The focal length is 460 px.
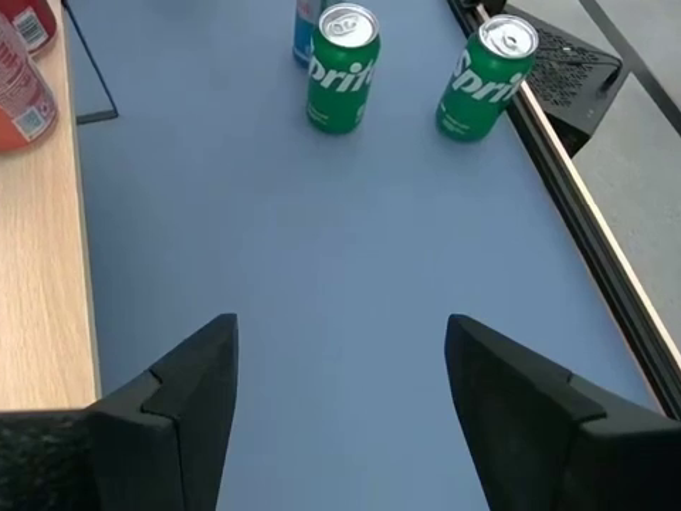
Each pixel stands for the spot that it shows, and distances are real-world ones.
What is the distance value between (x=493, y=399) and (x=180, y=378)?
0.055 metres

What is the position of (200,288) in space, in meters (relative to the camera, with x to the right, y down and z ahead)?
(-0.127, 0.030, 0.409)

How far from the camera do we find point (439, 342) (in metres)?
0.404

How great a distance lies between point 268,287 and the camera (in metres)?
0.415

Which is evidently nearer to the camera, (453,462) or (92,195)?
(453,462)

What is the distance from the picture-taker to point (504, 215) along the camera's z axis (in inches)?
19.06

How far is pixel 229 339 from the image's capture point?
0.089 meters

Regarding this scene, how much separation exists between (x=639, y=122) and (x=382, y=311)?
1.715 m

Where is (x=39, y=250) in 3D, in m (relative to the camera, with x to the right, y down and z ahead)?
(-0.188, -0.003, 0.271)

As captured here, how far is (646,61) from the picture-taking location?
1.855m

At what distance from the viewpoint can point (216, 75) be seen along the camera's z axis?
0.534 meters

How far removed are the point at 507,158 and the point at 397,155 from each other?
123 millimetres

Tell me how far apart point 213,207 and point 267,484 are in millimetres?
260

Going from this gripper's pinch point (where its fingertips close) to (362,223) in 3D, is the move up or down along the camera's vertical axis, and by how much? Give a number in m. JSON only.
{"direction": "up", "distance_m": 0.051}

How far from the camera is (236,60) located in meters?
0.547

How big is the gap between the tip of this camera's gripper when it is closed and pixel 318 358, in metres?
0.284

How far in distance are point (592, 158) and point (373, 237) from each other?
1.431 m

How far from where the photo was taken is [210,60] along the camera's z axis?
0.543m

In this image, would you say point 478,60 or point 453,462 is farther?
point 478,60

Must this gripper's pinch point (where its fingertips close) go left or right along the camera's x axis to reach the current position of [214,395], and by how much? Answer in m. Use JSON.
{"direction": "left", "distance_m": 0.024}

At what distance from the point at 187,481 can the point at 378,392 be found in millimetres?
323

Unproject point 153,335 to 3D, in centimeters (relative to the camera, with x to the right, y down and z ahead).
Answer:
(-16.1, 6.9, 38.4)

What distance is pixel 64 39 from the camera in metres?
0.347

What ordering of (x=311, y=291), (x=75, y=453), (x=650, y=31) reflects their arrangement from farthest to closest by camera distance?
1. (x=650, y=31)
2. (x=311, y=291)
3. (x=75, y=453)

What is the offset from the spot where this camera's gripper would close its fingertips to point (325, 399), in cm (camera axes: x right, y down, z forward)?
(-1.4, 9.6, 25.9)

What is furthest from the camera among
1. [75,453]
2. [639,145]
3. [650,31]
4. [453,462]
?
[650,31]
